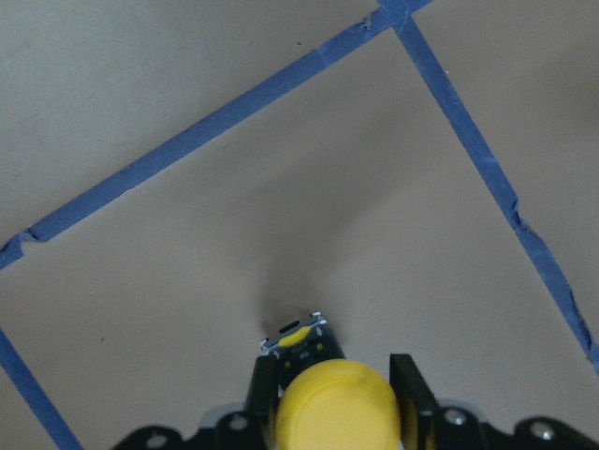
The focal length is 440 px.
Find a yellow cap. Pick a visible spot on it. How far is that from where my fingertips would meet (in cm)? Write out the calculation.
Where the fingertips would meet: pixel (333, 383), depth ≈ 16.0 cm
Yellow cap: pixel (338, 405), depth ≈ 13.7 cm
Forward = object depth - fingertip depth = 13.7 - 16.0 = -2.3 cm
Right of the fingertips ≈ 0.0 cm
Down from the fingertips ≈ -0.1 cm
Total distance = √(forward² + right² + down²) = √((-2.3)² + 0.0² + (-0.1)²) = 2.3 cm
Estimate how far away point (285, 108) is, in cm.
20.3
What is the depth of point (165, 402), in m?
0.213
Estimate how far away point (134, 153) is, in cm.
20.4
